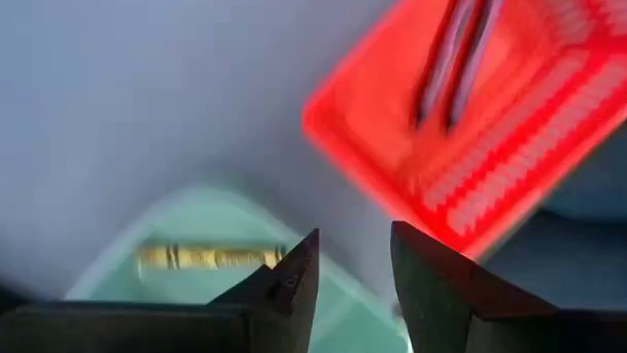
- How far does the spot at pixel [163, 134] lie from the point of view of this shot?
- The spot at pixel [163, 134] sits about 0.176 m away.
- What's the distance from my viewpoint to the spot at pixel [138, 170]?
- Looks like 0.180 m.
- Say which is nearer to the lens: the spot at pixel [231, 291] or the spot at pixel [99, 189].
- The spot at pixel [231, 291] is closest.
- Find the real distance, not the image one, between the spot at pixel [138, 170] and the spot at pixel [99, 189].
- roughly 0.024 m
